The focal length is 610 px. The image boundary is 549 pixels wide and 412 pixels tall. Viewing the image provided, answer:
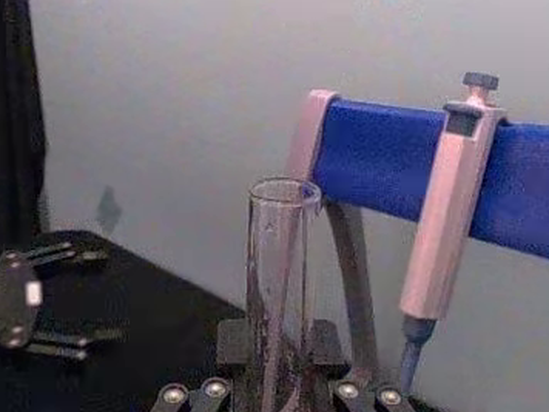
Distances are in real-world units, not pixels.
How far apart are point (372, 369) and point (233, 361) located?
43.4cm

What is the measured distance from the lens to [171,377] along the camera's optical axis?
57.6cm

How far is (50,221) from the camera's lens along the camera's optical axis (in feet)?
3.47

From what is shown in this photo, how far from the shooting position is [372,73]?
52.4cm

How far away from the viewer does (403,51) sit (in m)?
0.50

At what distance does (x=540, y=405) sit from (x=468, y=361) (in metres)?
0.06

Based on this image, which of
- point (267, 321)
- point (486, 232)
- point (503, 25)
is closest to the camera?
point (267, 321)

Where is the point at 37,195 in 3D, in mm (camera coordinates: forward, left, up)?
(1040, 411, 19)

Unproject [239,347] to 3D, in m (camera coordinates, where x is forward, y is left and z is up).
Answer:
(0.148, 0.008, -0.033)

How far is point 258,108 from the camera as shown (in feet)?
2.08

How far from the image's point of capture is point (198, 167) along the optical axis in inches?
28.77

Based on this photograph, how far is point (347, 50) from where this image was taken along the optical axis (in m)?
0.54

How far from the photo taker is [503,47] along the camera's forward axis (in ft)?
1.44

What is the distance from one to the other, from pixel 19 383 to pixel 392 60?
0.44m

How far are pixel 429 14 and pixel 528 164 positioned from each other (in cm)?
19.3

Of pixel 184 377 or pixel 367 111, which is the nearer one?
pixel 367 111

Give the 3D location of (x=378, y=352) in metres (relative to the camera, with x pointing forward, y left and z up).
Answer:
(0.577, -0.095, -0.133)

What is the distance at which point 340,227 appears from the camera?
1.577 ft

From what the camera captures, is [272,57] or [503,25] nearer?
[503,25]

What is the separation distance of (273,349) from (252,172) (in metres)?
0.53

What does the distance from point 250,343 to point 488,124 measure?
0.23 m

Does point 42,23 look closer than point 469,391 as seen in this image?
No

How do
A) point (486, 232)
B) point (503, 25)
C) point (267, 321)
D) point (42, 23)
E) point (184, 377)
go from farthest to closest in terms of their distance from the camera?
point (42, 23) → point (184, 377) → point (503, 25) → point (486, 232) → point (267, 321)
